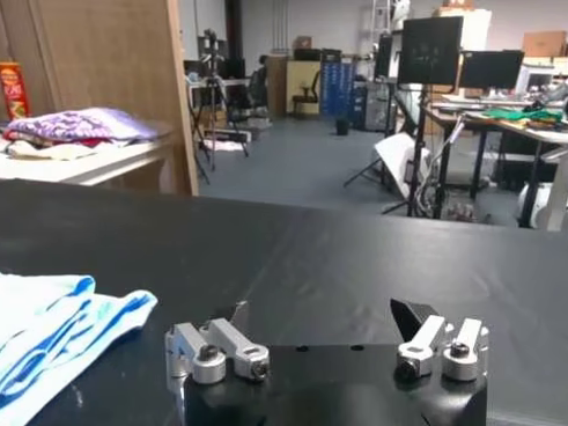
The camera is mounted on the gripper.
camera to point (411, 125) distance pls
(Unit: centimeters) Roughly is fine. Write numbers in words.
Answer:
Three hundred seventy centimetres
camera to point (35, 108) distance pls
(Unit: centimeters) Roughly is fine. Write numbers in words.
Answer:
One hundred fifty-four centimetres
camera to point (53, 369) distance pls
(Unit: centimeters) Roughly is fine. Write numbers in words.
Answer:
Twenty-nine centimetres
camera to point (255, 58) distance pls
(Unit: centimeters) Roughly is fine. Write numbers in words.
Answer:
Seven hundred seven centimetres
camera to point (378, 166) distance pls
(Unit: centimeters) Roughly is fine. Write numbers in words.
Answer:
Three hundred ninety-two centimetres
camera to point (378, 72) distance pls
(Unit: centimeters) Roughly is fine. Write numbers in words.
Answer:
Two hundred eighty-eight centimetres
